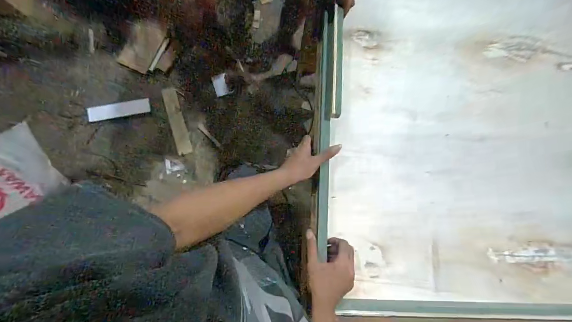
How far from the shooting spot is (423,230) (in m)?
0.57

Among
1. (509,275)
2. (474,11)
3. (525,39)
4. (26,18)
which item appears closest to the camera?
(509,275)

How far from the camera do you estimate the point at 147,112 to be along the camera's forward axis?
1.43 m

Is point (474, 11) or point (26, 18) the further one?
point (26, 18)

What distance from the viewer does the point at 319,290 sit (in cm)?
46.1

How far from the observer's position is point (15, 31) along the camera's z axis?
1214 mm

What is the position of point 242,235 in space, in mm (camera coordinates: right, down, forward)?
(-74, 127, 453)

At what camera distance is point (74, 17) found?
1313 mm

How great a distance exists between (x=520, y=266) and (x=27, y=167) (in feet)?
6.11

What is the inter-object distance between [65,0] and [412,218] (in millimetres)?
1756

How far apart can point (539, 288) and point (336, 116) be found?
0.56m

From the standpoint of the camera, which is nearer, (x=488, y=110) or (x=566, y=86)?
(x=488, y=110)

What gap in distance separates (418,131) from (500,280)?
13.98 inches

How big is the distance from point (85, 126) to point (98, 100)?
0.20 meters

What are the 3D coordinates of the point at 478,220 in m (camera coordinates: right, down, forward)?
(0.429, 0.133, 0.596)

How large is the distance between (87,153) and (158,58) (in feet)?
2.13

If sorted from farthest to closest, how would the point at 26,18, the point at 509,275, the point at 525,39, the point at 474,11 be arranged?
1. the point at 26,18
2. the point at 474,11
3. the point at 525,39
4. the point at 509,275

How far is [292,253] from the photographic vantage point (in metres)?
0.48

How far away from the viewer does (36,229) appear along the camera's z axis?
0.596ft

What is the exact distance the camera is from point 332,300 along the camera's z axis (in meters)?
0.47

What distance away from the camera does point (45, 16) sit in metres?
1.30

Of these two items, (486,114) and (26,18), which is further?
(26,18)

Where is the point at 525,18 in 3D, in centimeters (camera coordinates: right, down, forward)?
(73.0, -43.5, 80.7)
